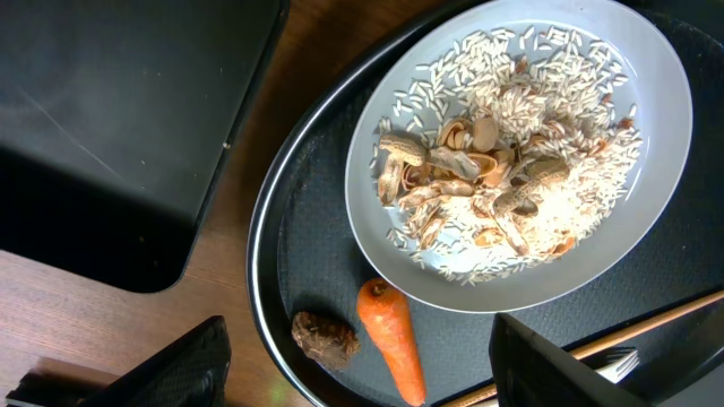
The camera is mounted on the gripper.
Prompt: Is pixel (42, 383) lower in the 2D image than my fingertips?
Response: Yes.

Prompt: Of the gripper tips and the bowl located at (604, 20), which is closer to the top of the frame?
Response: The bowl located at (604, 20) is nearer the top of the frame than the gripper tips.

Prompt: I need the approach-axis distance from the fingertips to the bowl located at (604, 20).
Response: Around 12.0 cm to go.

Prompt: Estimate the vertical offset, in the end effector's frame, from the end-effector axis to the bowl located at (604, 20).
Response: Shift 7.5 cm up.

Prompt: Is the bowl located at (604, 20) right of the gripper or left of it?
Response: Confirmed: right.

